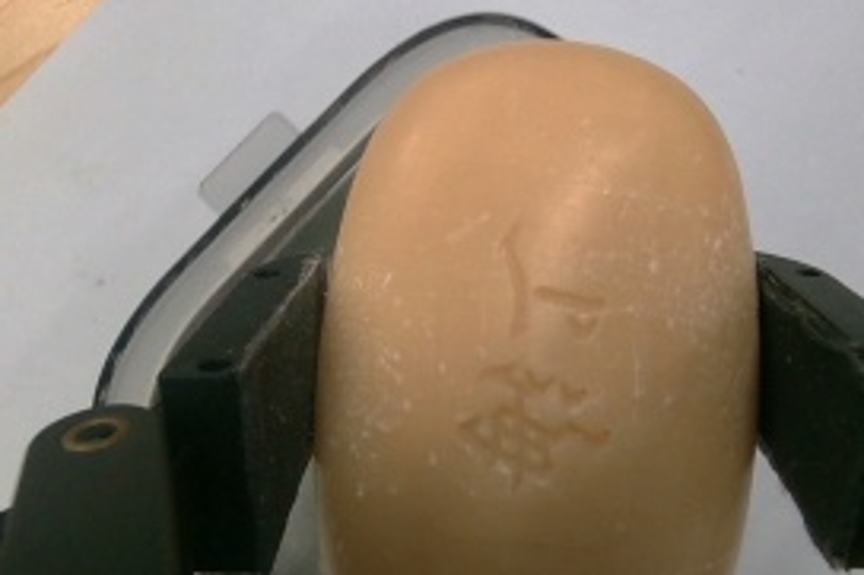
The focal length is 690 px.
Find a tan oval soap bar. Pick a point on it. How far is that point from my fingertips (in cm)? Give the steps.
Where the fingertips would meet: at (516, 288), depth ≈ 10.8 cm
Tan oval soap bar: at (538, 360), depth ≈ 7.9 cm
Forward = object depth - fingertip depth = 7.9 - 10.8 = -2.9 cm
Right of the fingertips ≈ 0.1 cm
Down from the fingertips ≈ 0.9 cm
Distance = √(forward² + right² + down²) = √((-2.9)² + 0.1² + 0.9²) = 3.0 cm
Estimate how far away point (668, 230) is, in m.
0.085
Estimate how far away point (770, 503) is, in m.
0.178
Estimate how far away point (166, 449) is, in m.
0.071
